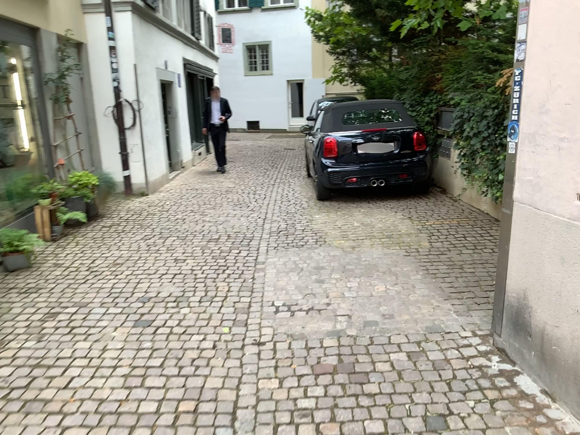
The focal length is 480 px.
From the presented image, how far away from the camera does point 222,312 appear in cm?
344

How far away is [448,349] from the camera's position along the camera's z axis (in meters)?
2.79

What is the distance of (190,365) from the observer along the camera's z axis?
2764mm

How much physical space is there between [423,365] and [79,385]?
6.11 ft

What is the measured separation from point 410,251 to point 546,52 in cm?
259

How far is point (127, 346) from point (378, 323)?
1.60 m

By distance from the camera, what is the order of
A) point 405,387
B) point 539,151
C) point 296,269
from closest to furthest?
1. point 539,151
2. point 405,387
3. point 296,269

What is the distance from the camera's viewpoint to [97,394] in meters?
2.48

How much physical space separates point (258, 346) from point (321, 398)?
2.14ft

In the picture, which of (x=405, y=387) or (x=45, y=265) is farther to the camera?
(x=45, y=265)

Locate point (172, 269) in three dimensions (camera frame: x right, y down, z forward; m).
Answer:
(-1.01, 0.47, 4.32)

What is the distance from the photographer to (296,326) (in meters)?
3.19

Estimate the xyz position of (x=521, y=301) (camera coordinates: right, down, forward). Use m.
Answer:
(1.24, 0.44, 2.52)

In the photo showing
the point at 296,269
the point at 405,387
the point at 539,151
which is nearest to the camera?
the point at 539,151

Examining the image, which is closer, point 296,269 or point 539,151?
point 539,151

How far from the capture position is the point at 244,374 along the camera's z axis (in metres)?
2.66

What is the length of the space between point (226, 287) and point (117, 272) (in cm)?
109

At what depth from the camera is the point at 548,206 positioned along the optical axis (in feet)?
7.34

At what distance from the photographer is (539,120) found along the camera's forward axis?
2293mm

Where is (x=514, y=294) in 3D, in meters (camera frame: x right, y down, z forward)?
(1.23, 0.41, 2.58)

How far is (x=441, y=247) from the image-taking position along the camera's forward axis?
183 inches

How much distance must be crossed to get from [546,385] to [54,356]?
2686mm
